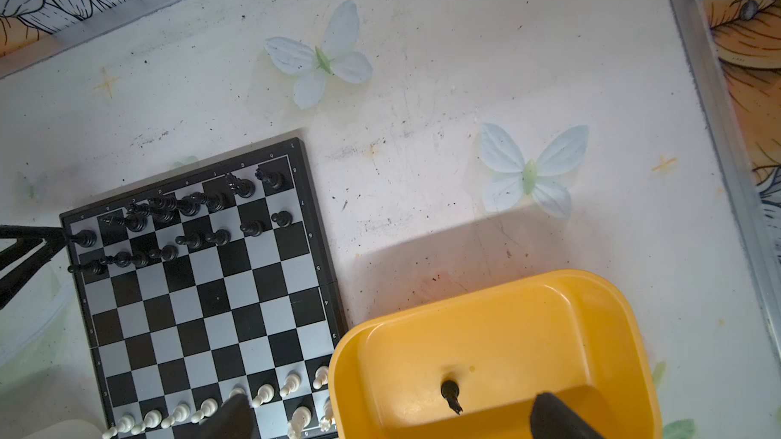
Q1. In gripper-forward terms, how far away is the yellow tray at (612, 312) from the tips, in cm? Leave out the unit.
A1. 12.0

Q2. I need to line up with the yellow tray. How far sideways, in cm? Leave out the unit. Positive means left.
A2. -17.9

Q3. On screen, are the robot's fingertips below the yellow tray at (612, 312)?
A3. yes

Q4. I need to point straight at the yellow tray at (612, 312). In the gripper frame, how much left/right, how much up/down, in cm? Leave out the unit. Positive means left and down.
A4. (-17.9, 6.1)

